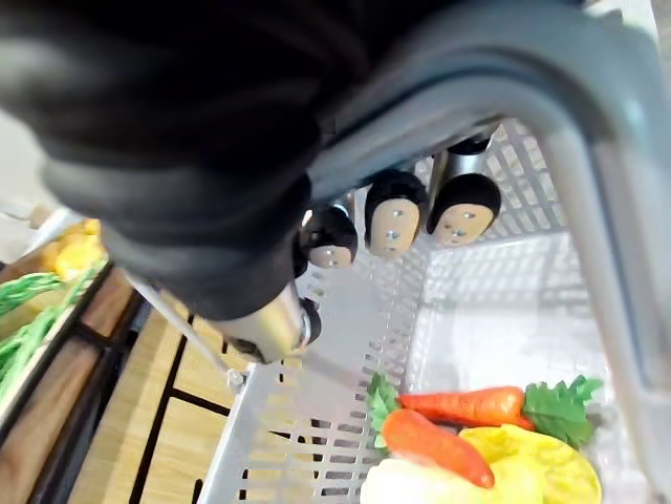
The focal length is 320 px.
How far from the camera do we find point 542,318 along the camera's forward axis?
0.974 ft

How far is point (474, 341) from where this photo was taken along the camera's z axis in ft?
1.062

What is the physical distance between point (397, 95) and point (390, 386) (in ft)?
1.008

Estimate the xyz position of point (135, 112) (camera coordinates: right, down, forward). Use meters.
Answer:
(-0.025, -0.020, 0.041)

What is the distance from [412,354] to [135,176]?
1.145 feet

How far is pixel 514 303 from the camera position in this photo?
1.042 ft

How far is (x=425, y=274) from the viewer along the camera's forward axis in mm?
389

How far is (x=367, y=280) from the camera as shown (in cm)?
32.1

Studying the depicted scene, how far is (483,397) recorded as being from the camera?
10.14 inches

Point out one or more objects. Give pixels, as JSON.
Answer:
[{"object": "pale yellow cabbage", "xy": [523, 473]}]

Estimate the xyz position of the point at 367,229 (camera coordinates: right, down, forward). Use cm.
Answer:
(1.4, -1.2, 10.8)

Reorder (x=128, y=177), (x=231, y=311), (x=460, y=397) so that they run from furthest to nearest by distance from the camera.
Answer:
1. (x=460, y=397)
2. (x=231, y=311)
3. (x=128, y=177)

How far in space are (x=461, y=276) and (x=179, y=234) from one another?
1.178 feet

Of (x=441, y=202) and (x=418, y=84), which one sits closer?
(x=418, y=84)

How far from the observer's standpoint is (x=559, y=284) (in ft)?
0.984

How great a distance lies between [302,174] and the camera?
2.51 inches

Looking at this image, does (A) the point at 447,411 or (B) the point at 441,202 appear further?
(A) the point at 447,411

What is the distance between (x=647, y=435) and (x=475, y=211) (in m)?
0.067
